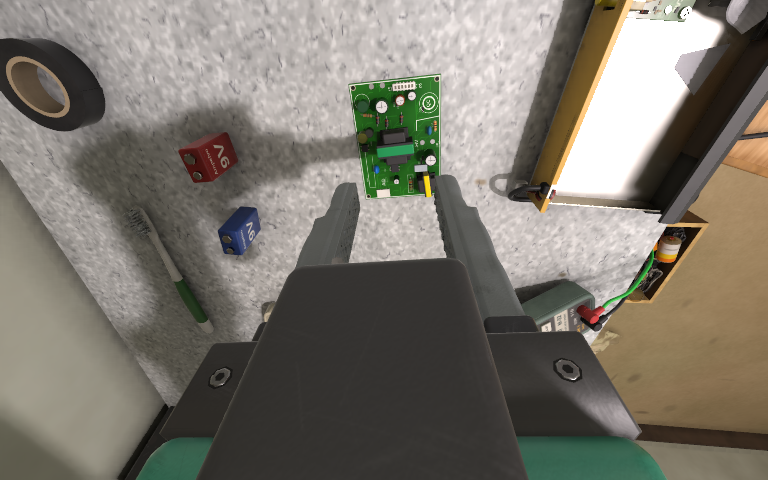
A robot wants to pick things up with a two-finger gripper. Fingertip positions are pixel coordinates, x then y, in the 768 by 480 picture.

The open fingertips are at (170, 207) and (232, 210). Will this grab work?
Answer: No

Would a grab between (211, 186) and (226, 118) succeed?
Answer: Yes

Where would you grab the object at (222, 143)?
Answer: [[179, 145], [249, 159]]

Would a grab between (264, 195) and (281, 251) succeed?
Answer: No

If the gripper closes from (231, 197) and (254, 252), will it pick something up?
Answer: Yes

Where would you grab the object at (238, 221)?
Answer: [[222, 220], [264, 232]]

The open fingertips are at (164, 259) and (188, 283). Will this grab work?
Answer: No

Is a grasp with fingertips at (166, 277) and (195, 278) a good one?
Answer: Yes

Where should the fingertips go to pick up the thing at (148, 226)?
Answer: [[166, 276], [192, 276]]

